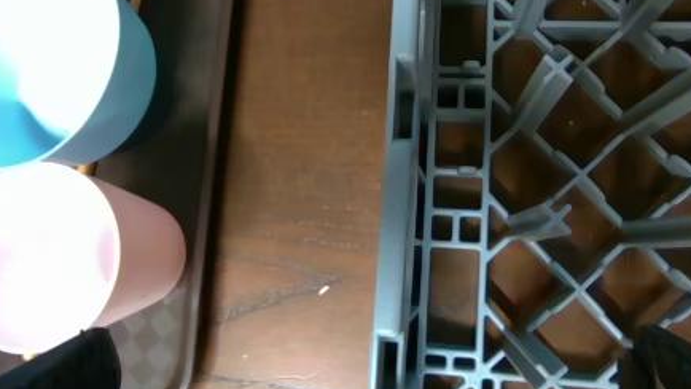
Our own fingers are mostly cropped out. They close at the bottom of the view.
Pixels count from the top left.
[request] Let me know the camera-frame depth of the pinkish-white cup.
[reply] ~258mm
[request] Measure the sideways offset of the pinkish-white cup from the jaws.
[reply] 150mm left
